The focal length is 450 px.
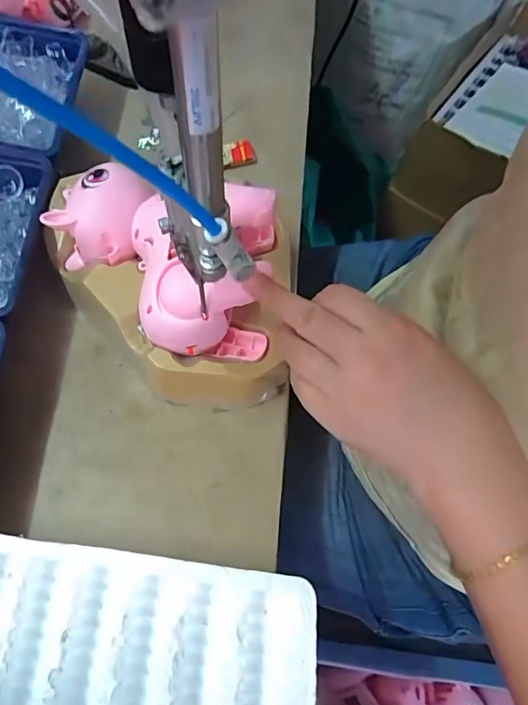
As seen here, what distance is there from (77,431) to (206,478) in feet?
0.333

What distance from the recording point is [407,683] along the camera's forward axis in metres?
0.561

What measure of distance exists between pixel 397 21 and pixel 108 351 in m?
0.806

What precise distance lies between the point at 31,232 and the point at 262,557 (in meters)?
0.288

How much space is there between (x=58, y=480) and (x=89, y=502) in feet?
0.094

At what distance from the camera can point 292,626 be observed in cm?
24.6

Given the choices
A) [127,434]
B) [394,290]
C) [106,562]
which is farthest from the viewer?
[394,290]

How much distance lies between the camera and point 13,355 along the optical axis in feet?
1.060

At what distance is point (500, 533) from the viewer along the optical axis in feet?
0.767

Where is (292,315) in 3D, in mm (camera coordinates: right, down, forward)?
(11, -16, 266)

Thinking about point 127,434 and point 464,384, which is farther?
point 127,434

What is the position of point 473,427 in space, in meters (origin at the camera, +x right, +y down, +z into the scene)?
(0.097, 0.042, 0.241)

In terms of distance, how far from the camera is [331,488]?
0.394m

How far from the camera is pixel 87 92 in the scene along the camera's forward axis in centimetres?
41.7

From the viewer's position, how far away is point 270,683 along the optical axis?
24.2 cm

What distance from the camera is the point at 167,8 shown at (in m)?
0.112

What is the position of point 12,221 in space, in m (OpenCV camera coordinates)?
(-0.198, -0.097, 0.332)

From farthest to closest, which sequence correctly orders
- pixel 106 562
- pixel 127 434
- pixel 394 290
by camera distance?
pixel 394 290 > pixel 127 434 > pixel 106 562

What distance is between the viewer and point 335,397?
0.251 metres

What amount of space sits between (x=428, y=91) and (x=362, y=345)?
86.9cm

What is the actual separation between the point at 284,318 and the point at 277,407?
0.092 meters
